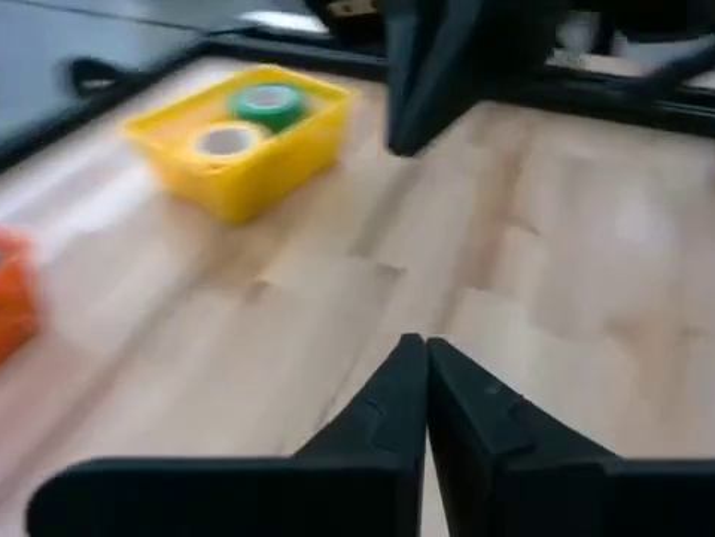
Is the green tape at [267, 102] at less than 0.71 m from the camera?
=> yes
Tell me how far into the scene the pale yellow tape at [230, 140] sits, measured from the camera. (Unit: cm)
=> 36.7
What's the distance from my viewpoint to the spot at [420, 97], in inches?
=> 7.0
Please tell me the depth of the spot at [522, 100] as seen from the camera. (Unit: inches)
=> 19.6
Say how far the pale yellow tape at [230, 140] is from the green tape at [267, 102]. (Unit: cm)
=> 5.9
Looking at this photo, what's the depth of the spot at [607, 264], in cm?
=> 32.5
